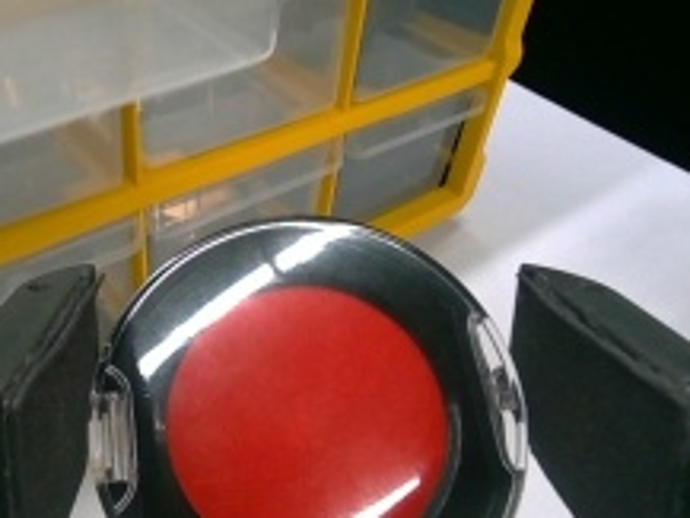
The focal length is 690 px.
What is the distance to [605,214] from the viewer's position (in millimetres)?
539

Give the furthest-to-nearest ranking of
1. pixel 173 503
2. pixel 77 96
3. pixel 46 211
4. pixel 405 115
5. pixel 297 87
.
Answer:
1. pixel 405 115
2. pixel 297 87
3. pixel 46 211
4. pixel 77 96
5. pixel 173 503

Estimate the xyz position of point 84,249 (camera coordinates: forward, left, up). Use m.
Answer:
(0.280, 0.110, 0.004)

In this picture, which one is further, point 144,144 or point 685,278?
point 685,278

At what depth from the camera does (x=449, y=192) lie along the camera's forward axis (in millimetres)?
489

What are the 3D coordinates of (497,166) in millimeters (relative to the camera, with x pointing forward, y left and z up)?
(570, -117, 72)

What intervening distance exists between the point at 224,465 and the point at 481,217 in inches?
17.89

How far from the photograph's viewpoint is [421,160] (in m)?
0.457

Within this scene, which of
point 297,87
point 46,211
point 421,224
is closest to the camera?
point 46,211

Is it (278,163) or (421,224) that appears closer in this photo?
(278,163)

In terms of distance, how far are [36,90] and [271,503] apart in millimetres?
171

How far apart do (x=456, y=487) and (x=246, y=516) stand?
25mm

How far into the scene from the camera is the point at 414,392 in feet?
0.281

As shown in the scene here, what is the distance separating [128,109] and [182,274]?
20.4 cm

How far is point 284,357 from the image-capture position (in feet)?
0.277

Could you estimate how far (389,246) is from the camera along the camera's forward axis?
0.092 meters

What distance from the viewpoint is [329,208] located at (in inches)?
15.80

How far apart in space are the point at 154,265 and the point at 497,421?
0.264 metres

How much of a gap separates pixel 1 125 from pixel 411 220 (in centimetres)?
30.2

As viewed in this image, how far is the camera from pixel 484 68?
0.428 meters

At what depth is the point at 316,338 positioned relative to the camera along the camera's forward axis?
86 millimetres

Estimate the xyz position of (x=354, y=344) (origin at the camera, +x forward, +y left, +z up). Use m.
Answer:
(0.087, -0.001, -0.011)
